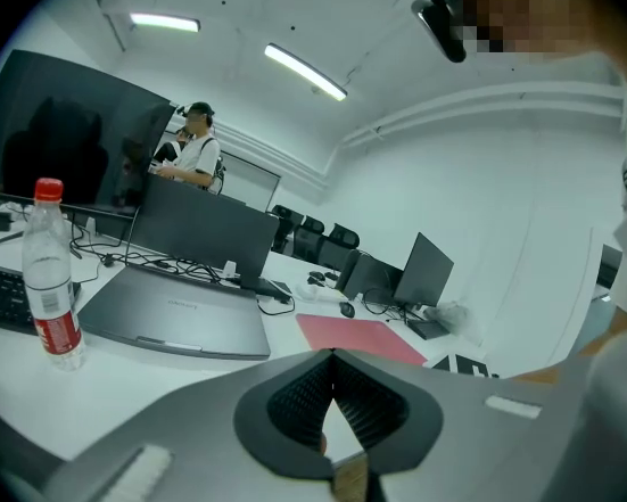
If you stretched a string from the mat near 359,335 straight to the surface at 371,137, how long would it be?
[a] 3.04 metres [b] 1.95 metres
[a]
What's the depth of the surface at 455,186 in this frame?
[a] 1.37 metres [b] 0.69 metres
[a]
Quick one: depth of the surface at 278,112?
[a] 2.86 metres [b] 4.03 metres
[a]
What distance separates the surface at 357,169 from the surface at 313,170?
[a] 0.86 metres [b] 6.24 metres [c] 1.67 metres [d] 3.23 metres
[a]
Which is the more distant of the surface at 313,170 and the mat near 359,335?
[a] the mat near 359,335 [b] the surface at 313,170
[b]
I need to know if the surface at 371,137 is closer than 4 metres to the camera.
[a] Yes [b] No
[a]
